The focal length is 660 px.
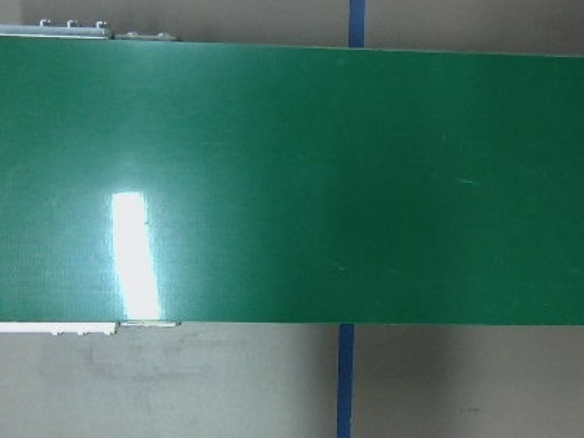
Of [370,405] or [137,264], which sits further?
[370,405]

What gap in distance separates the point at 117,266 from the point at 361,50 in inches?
6.95

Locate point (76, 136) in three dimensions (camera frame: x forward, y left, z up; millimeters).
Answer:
(360, 114, 44)

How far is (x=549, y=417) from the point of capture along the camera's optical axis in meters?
0.447

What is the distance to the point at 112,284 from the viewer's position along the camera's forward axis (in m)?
0.367

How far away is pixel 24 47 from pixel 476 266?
0.878ft

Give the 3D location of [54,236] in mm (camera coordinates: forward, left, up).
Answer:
(365, 128, -9)

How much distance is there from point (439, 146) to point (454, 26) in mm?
102

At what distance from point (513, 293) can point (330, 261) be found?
10.6 cm

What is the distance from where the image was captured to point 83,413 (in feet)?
1.466

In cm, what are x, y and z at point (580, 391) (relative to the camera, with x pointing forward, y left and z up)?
(44.5, -20.1, -12.0)

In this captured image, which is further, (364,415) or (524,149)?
(364,415)

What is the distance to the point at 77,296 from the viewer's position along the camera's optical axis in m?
0.368

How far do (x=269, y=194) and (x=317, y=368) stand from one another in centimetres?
14.3

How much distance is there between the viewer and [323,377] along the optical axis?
0.444 meters

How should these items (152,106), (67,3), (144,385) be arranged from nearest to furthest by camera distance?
(152,106)
(67,3)
(144,385)

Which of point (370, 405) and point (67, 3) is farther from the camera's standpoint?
point (370, 405)

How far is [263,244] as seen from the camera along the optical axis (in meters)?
0.366

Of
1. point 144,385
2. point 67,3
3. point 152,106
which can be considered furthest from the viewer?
point 144,385

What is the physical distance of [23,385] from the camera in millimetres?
445

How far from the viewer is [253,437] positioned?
0.449 metres

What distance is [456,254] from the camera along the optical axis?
367 mm

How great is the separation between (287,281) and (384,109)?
10.9 centimetres
